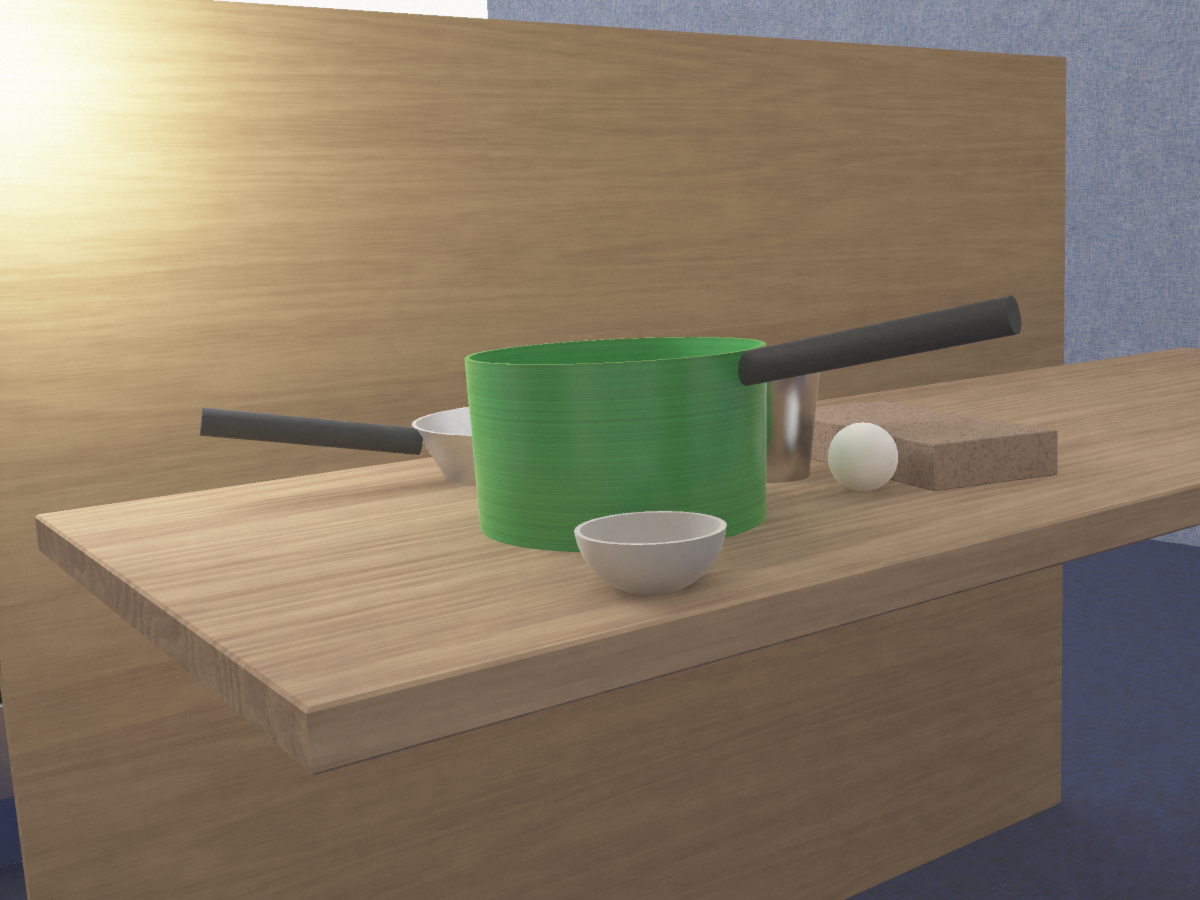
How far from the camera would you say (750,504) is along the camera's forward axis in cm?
81.1

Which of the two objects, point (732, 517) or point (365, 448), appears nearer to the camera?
point (732, 517)

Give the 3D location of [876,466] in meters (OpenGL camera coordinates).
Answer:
(0.193, -0.012, -0.892)

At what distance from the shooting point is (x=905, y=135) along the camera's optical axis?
5.797ft

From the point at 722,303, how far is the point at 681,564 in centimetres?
99.7

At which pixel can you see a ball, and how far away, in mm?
(862,457), 891 mm

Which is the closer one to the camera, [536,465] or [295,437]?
[536,465]

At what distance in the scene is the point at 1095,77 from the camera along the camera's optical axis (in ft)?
12.474

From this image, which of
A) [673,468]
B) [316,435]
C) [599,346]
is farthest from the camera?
[316,435]

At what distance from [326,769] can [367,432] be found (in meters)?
0.512

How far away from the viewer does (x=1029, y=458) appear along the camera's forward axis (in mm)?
931

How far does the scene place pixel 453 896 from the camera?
58.16 inches

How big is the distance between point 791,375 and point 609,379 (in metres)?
0.112

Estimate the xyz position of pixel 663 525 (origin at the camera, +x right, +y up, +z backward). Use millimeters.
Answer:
(36, -43, -722)

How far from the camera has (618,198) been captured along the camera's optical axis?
1508 millimetres

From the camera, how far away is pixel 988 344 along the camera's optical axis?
1910 millimetres

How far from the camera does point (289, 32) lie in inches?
49.88

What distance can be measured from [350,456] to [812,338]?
710mm

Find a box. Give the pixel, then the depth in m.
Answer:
(946,444), 0.903 m
